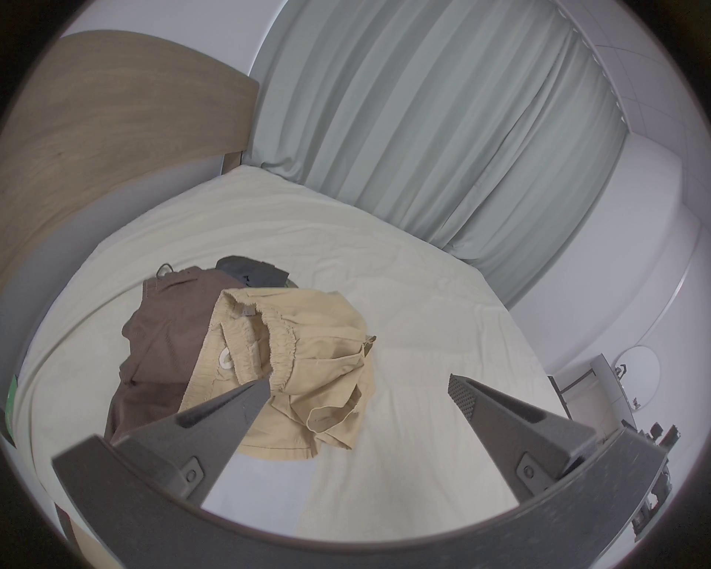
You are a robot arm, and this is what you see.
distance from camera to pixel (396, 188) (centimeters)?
112 cm
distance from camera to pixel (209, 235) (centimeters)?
41 cm
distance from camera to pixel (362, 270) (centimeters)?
63 cm
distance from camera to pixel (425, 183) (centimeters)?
108 cm
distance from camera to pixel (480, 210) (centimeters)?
122 cm
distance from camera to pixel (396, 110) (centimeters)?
81 cm
